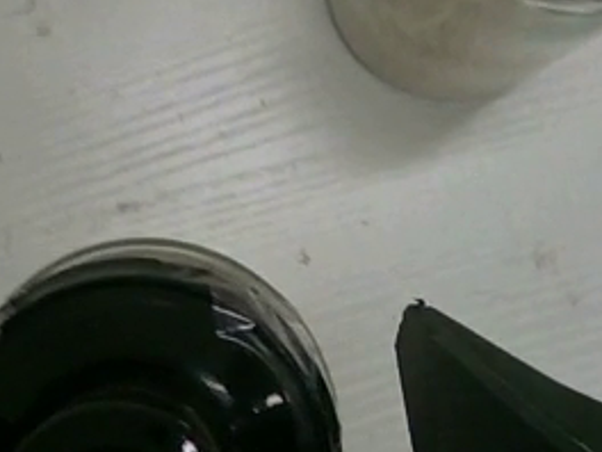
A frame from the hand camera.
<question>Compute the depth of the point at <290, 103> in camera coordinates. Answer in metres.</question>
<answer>0.233m</answer>
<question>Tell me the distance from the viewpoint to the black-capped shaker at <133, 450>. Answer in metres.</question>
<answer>0.087m</answer>
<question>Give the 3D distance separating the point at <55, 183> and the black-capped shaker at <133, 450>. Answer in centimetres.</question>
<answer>14.8cm</answer>
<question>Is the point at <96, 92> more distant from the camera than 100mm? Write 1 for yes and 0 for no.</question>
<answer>1</answer>
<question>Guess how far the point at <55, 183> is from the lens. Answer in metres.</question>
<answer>0.224m</answer>
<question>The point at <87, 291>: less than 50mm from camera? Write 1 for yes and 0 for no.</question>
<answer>0</answer>
